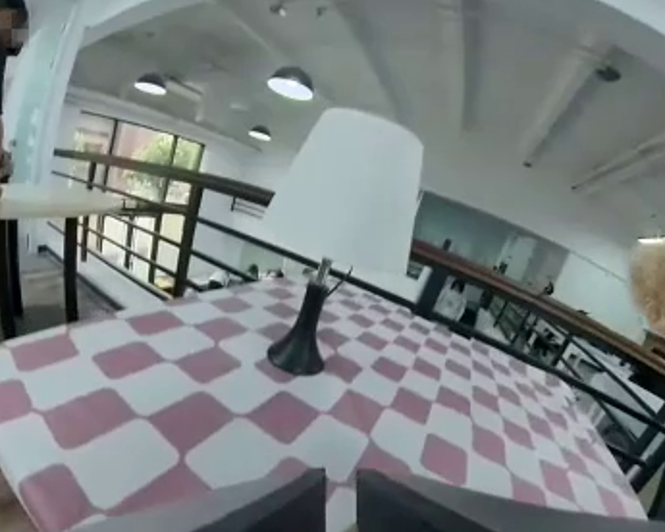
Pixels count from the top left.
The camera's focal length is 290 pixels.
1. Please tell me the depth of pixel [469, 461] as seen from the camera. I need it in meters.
~0.325 m.
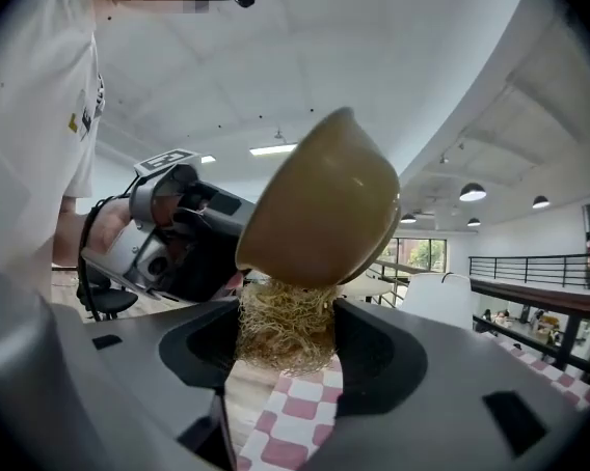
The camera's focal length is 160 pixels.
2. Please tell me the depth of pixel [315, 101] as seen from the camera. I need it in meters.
~2.226 m.
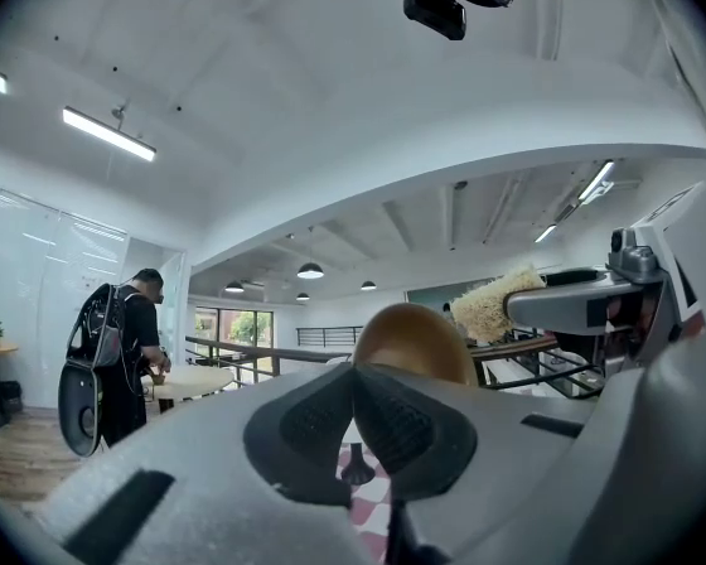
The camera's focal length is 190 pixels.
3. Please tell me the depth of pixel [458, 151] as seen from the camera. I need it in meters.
~1.048 m.
